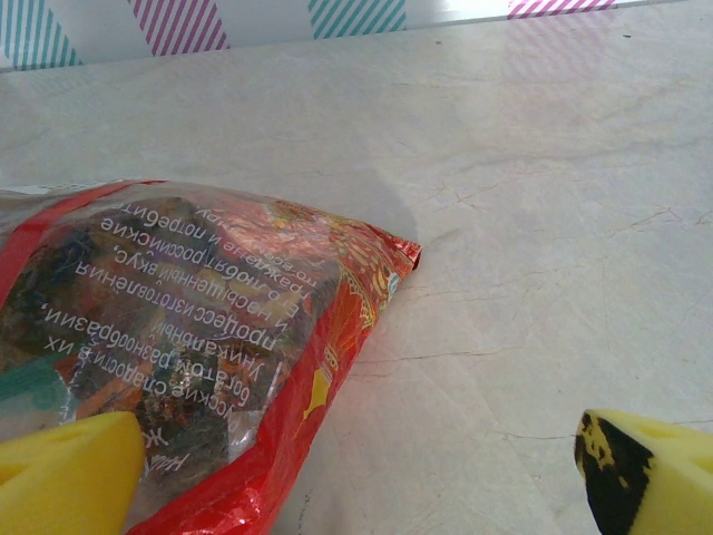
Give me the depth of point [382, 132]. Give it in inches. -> about 11.3 inches
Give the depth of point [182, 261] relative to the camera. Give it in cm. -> about 13.2 centimetres
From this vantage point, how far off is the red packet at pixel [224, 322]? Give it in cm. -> about 12.6 centimetres
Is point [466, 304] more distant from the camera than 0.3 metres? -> no
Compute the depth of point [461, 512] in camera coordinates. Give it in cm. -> about 14.3 centimetres
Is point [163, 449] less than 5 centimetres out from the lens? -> no
